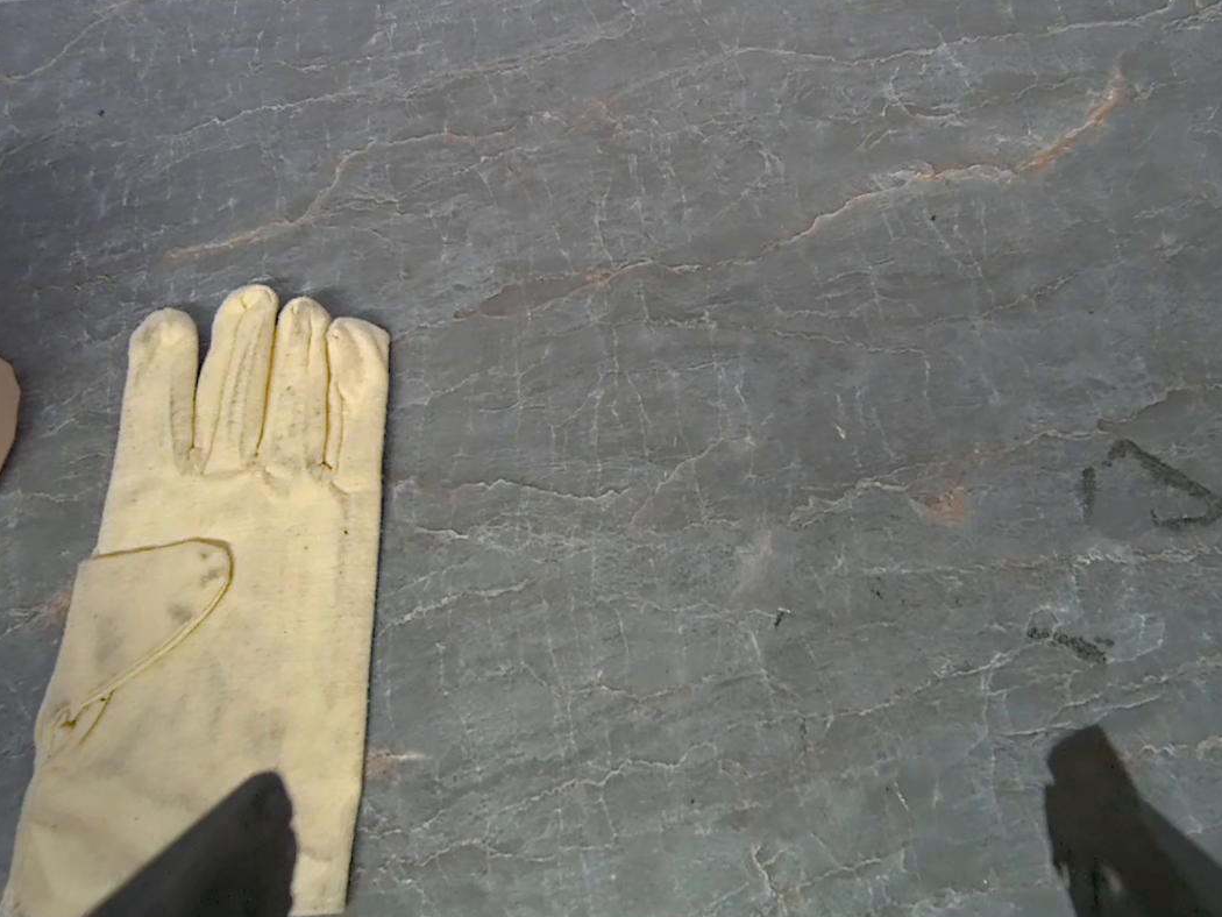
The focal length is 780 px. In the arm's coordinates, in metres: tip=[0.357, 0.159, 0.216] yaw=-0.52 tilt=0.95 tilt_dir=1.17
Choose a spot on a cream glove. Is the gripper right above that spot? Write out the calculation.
Cream glove: at (212, 674)
Spot straight below the gripper: (766, 802)
Offset right in the image ≈ -0.221 m
Offset up in the image ≈ 0.043 m
Image right, in the arm's axes = (cos(yaw), sin(yaw)) = (cos(-0.52), sin(-0.52)) = (0.868, -0.497)
Image up, in the arm's axes = (-sin(yaw), cos(yaw)) = (0.497, 0.868)
Move = offset right × image right + offset up × image up = -0.221 × (0.868, -0.497) + 0.043 × (0.497, 0.868) = (-0.170, 0.147) m
Target = tip + move = (0.357, 0.159) + (-0.170, 0.147) = (0.187, 0.306) m
Distance to move = √((-0.170)² + 0.147²) = 0.225 m
Lined up (within 0.02 m)? 0.225 ≥ 0.02, so no
